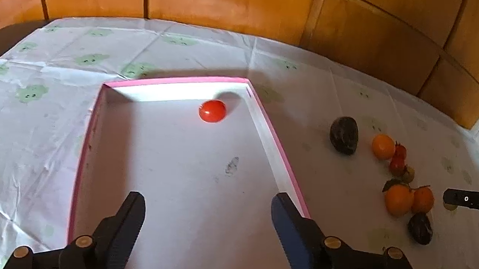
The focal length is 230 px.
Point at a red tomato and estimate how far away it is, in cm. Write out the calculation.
Pixel: (212, 111)
Opposite edges: (198, 111), (225, 111)
Span in the image = 225 − 198 = 27 px
Actual span ≈ 3.1 cm
Depth = focal length × actual span / span in the image = 230 × 3.1 / 27 = 26.4 cm
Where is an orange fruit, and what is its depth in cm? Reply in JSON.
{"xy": [383, 147], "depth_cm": 26.2}
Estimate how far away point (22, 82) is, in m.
0.310
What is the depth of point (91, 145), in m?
0.216
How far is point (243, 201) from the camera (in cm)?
20.9
